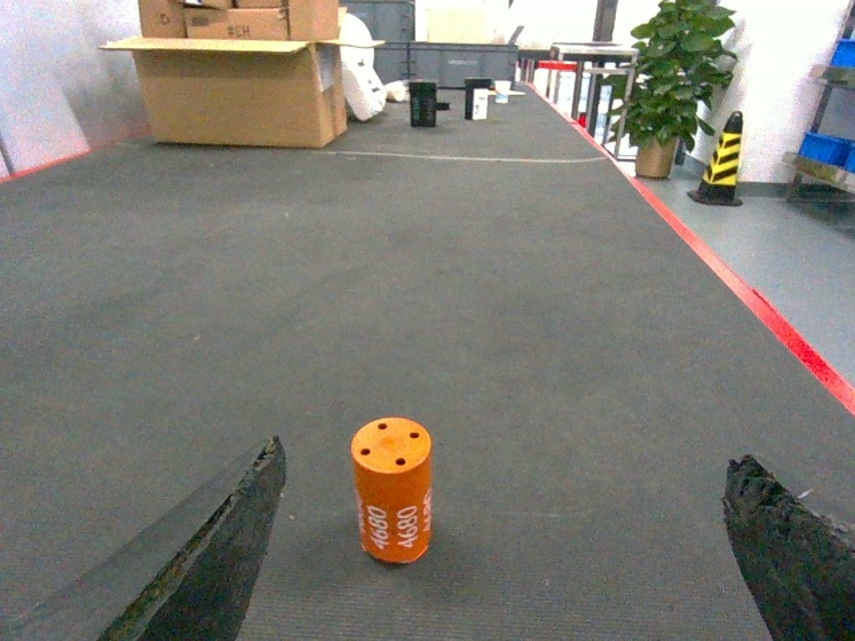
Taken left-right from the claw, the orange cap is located 38 mm to the left.
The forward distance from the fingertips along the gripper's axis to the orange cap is 148 mm.
